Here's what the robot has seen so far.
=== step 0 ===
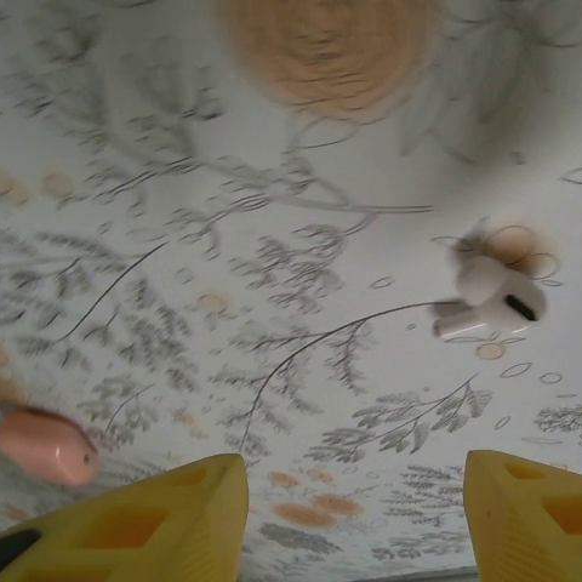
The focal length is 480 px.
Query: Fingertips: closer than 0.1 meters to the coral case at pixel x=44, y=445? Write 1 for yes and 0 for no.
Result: 0
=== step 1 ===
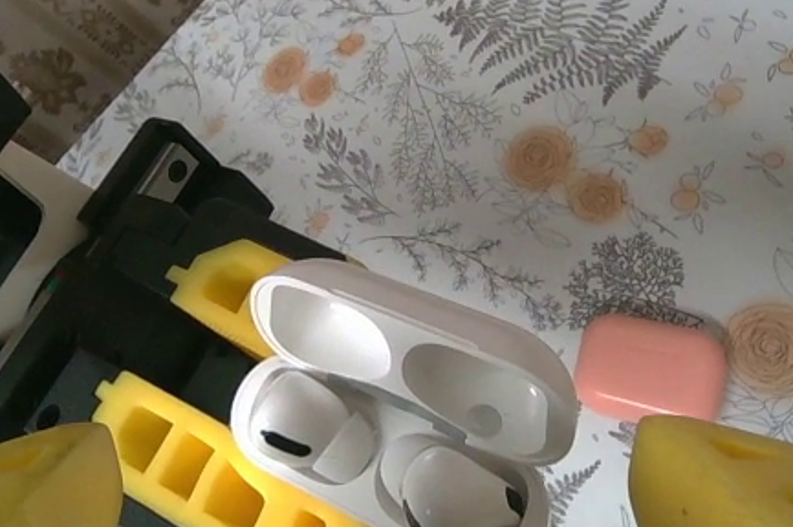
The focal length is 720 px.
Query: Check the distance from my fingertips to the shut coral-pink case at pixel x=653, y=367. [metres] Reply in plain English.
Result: The fingertips are 0.240 meters from the shut coral-pink case at pixel x=653, y=367.
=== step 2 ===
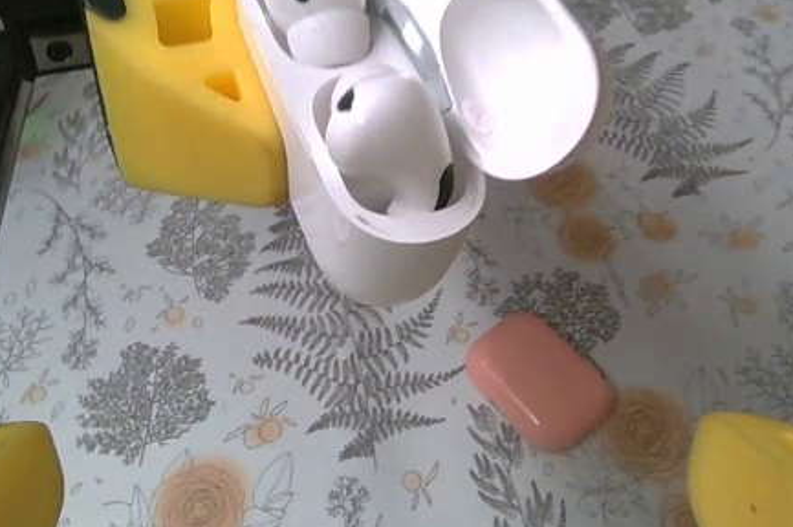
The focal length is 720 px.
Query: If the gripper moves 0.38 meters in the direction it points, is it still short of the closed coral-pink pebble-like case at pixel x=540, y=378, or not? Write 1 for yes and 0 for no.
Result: 0
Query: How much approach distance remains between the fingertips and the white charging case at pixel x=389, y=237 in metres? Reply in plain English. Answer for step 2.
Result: Around 0.008 meters forward.
